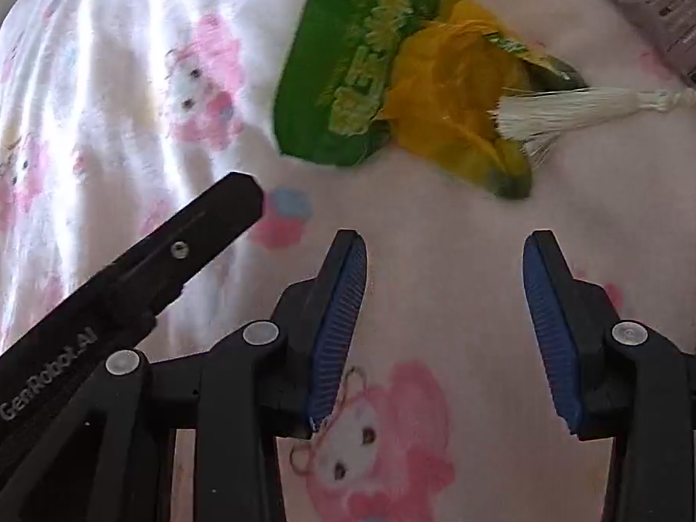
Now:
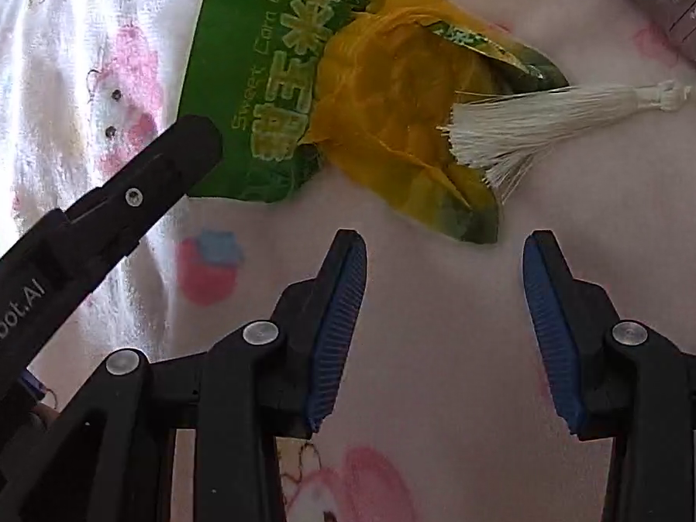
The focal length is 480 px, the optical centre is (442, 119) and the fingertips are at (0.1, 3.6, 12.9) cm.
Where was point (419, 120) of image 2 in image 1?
[474, 105]
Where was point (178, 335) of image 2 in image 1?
[245, 276]
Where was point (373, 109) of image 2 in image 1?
[442, 93]
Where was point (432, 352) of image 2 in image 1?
[471, 284]
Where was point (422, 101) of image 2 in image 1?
[477, 91]
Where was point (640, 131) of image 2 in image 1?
[640, 124]
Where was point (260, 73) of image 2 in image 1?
[345, 62]
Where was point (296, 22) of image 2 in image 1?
[376, 24]
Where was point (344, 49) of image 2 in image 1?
[421, 47]
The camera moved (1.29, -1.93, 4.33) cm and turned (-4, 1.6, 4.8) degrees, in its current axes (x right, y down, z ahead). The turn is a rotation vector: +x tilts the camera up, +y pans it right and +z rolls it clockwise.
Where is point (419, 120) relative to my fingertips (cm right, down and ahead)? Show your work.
Match in image 1: (474, 105)
Lens distortion: small
With the camera's turn undone = (474, 105) rotated by (4, -1.6, -4.8) degrees = (458, 69)
Shift in y = 69 - 120 = -51 px
Pixels from centre = 69 - 119 = -50 px
Depth = (focal length * move down - pixels from centre * move ahead) / shift = (480 * (-1.93) - (-50) * 4.33) / (-51) = (-926.4 - (-216.5)) / (-51) = -709.9 / (-51) = 13.9 cm
Right of the camera = (x - centre x) * depth / focal length = (419 - 442) * 13.9 / 480 = -0.7 cm
Down from the camera = (y - centre y) * depth / focal length = (120 - 119) * 13.9 / 480 = 0.0 cm
From the fingertips = (right, down, depth) - fingertips = (-0.7, 0.0, 13.9) - (0.1, 3.6, 12.9) = (-0.8, -3.6, 1.0) cm
Between the fingers? no
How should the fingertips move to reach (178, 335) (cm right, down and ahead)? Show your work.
Match in image 1: (245, 276)
Lens distortion: too large to triangulate
Depth ~ 15.0 cm
Right of the camera ~ -10.1 cm
Down from the camera ~ 8.3 cm
From the fingertips = (right, down, depth) - fingertips = (-10.1, 8.3, 15.0) - (0.1, 3.6, 12.9) = (-10.2, 4.7, 2.1) cm
Between the fingers? no
